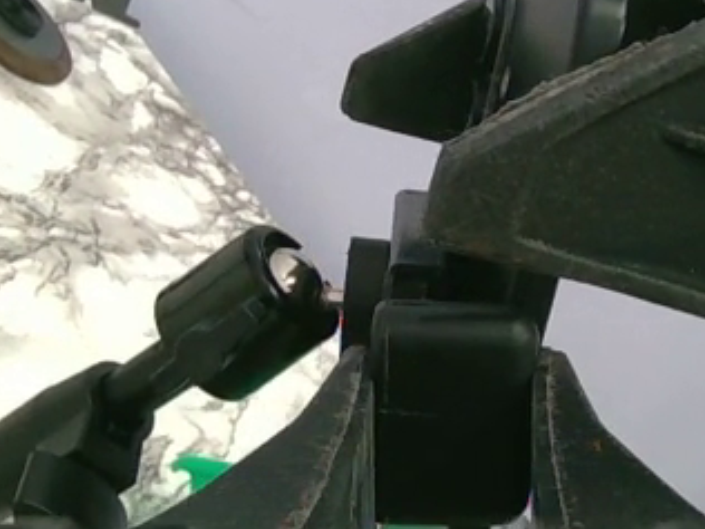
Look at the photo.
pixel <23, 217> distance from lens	19 in.
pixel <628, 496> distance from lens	3 in.
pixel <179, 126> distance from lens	27 in.
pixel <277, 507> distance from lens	3 in.
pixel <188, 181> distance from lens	26 in.
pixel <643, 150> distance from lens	5 in.
